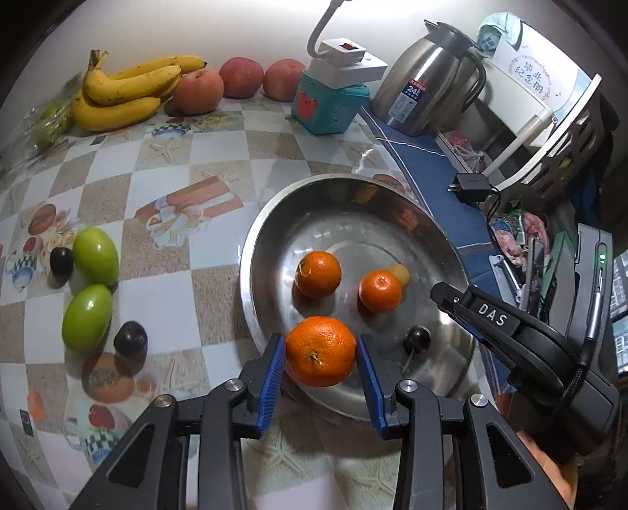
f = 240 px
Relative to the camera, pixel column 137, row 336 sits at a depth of one hundred twenty-six millimetres.
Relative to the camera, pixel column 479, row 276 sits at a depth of three hundred three millimetres.
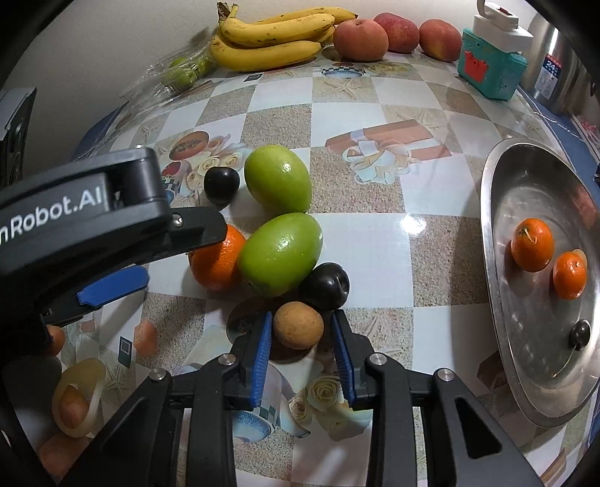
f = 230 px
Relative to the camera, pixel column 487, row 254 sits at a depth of ninety-two millimetres.
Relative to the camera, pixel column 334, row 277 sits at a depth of one hundred seventeen millimetres.
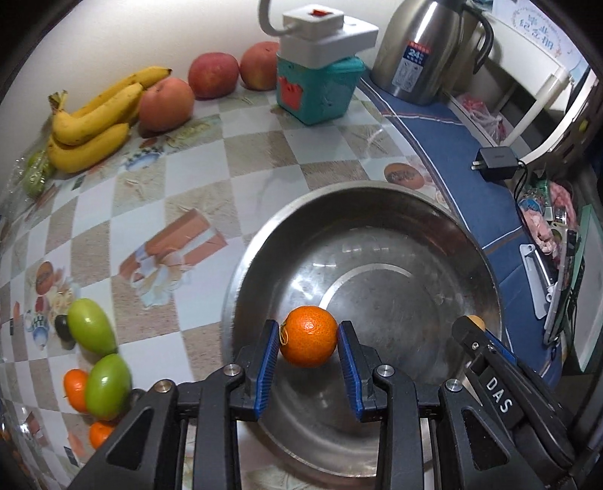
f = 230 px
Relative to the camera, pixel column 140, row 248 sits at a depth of one hundred sixty-eight millimetres.
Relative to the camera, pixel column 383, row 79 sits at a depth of two hundred ninety millimetres.
